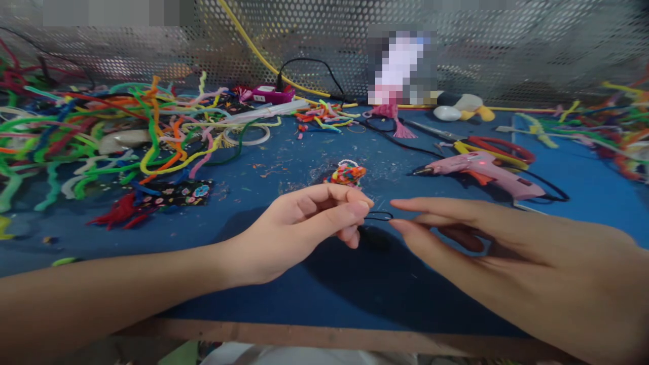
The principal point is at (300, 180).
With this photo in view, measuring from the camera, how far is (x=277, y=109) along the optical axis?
37.1 centimetres

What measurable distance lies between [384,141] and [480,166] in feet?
0.486

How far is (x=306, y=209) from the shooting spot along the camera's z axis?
0.138 m

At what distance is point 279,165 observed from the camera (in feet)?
0.858

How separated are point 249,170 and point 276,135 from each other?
121 mm

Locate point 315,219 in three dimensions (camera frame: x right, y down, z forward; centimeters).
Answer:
(1.1, 3.7, 11.4)

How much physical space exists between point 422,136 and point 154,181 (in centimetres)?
48.4

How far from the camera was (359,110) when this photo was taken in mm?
392

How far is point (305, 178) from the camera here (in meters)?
0.244

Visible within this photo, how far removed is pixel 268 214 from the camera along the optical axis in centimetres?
13.5

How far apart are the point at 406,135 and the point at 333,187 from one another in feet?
0.968

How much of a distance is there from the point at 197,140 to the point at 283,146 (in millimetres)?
159

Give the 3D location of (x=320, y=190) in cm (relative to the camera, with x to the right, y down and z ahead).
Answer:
(1.8, 1.0, 14.1)

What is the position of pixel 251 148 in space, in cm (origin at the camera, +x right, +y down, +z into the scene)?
(-8.7, -7.8, 28.7)

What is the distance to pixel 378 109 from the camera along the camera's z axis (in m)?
0.363

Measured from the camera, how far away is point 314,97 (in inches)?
16.91

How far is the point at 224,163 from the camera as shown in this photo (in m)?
0.254
